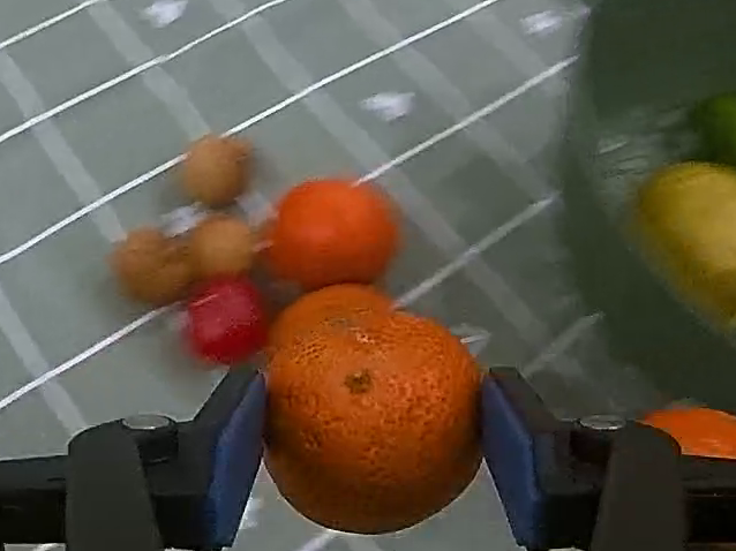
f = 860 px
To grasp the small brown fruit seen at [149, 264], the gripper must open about 1.1 in.
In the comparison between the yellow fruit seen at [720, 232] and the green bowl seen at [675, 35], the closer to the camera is the yellow fruit.
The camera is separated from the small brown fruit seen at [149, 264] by 10.6 in.
